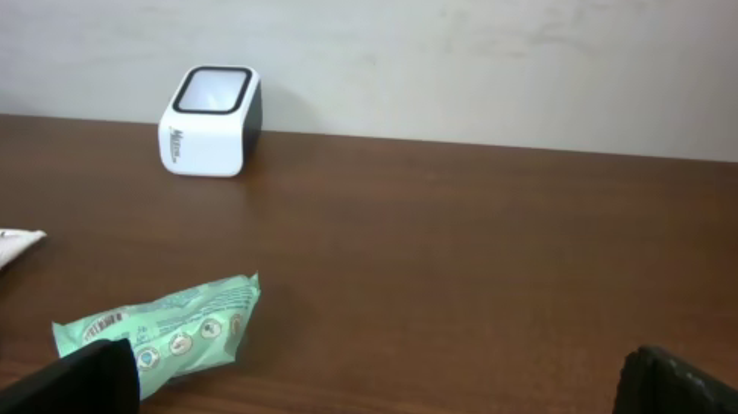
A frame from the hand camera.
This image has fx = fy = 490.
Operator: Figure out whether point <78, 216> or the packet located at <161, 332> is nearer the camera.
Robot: the packet located at <161, 332>
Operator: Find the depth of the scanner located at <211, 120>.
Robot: 50.7cm
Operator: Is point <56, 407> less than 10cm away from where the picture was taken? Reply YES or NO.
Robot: YES
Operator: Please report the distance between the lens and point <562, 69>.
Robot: 56.4cm
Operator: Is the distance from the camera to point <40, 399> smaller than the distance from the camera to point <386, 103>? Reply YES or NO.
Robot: YES
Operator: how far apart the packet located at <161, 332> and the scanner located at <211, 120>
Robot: 27.9cm
